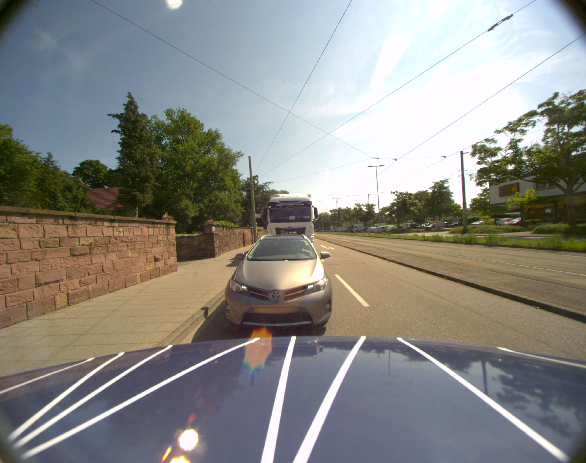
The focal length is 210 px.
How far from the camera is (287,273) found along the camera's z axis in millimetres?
3489

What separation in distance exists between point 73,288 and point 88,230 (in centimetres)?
131

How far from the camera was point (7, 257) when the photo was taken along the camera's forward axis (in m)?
3.36

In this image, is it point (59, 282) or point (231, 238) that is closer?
point (59, 282)

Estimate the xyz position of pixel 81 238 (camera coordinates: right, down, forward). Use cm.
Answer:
(-471, 11, 456)

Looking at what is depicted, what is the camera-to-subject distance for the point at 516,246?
10.5 metres

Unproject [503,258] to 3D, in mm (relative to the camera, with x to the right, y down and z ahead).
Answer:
(8840, 1046, 8696)

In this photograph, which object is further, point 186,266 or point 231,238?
point 231,238

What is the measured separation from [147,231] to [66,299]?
2.82 m

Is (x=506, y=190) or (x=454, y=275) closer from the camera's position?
(x=454, y=275)

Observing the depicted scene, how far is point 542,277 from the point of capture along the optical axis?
18.8 feet

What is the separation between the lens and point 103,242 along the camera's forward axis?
5056 mm

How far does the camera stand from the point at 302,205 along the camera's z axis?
10787 millimetres

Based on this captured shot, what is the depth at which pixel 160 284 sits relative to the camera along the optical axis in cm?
656

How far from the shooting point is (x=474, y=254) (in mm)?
10132

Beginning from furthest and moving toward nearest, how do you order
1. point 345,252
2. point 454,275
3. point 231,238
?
1. point 231,238
2. point 345,252
3. point 454,275

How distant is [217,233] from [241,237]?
5.76m

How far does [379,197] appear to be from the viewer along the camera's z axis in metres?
29.2

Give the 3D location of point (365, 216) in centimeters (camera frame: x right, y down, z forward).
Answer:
(2183, -515, 6296)

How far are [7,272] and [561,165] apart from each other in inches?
1247

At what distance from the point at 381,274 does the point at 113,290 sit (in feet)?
26.6

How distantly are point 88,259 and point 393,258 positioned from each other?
11206 mm

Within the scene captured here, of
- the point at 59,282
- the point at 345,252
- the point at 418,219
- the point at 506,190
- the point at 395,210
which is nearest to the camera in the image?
the point at 59,282
